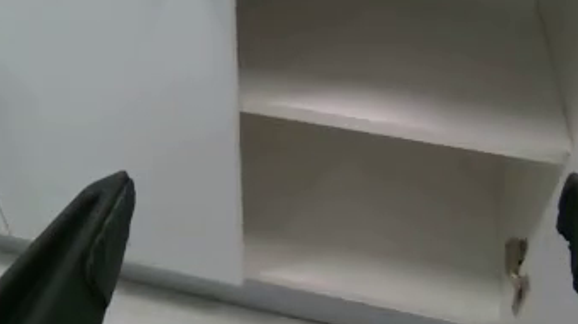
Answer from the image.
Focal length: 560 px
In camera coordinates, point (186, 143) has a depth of 0.67 m.
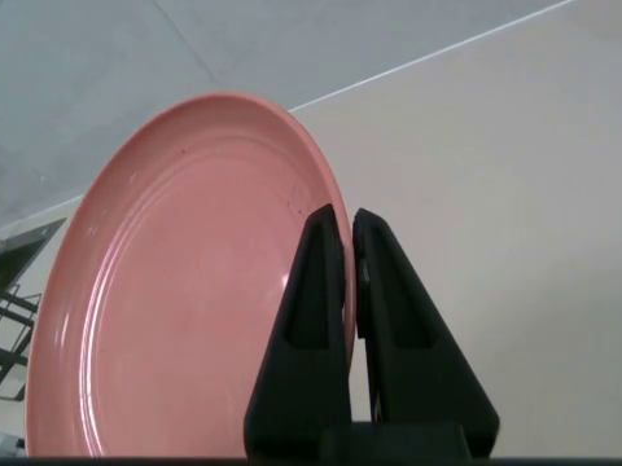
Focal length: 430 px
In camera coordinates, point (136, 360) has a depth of 0.16 m.
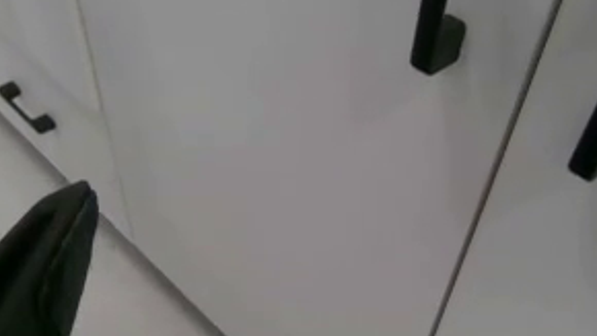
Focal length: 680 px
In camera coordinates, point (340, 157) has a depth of 0.38 m.
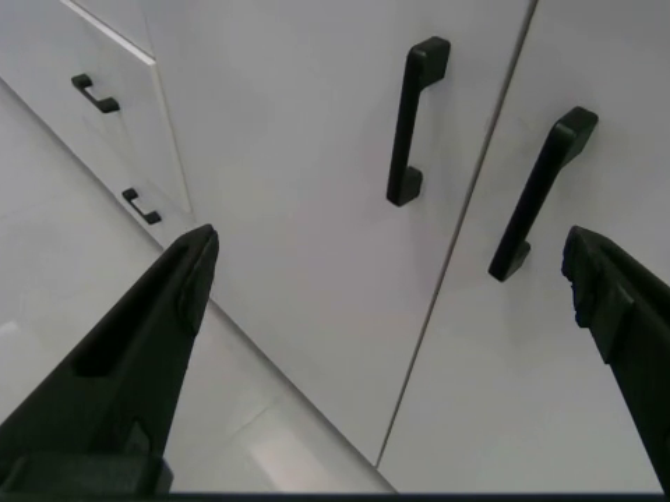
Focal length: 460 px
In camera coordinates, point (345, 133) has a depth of 0.30 m.
